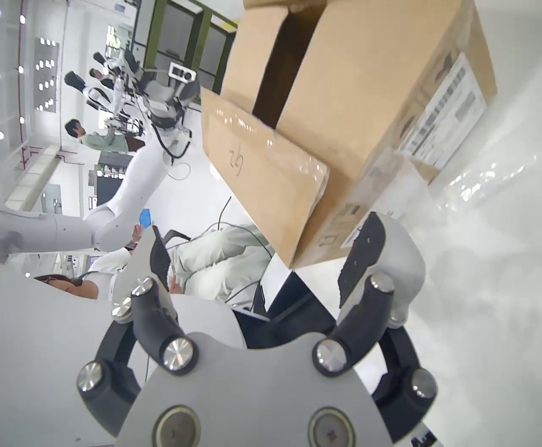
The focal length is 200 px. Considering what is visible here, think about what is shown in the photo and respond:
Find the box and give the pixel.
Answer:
(338, 106)

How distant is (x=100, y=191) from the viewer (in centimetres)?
492.9

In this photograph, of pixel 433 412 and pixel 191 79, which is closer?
pixel 433 412

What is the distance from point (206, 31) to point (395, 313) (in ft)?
6.357

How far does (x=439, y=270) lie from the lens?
228mm

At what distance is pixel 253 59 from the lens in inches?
10.42

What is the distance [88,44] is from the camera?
4.251 m

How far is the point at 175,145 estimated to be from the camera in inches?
20.24

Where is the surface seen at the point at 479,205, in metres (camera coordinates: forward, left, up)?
(0.199, -0.235, 0.009)

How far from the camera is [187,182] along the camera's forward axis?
277.3 cm

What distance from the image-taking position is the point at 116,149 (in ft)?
9.188

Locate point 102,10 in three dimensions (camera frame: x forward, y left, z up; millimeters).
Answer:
(3967, 3624, 4608)

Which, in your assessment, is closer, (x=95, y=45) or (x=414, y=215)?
(x=414, y=215)

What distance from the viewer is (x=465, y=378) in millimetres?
198

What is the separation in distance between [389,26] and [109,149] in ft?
11.624

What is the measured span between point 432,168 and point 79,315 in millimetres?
515

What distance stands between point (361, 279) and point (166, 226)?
370.9 cm

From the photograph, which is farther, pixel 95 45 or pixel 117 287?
pixel 95 45
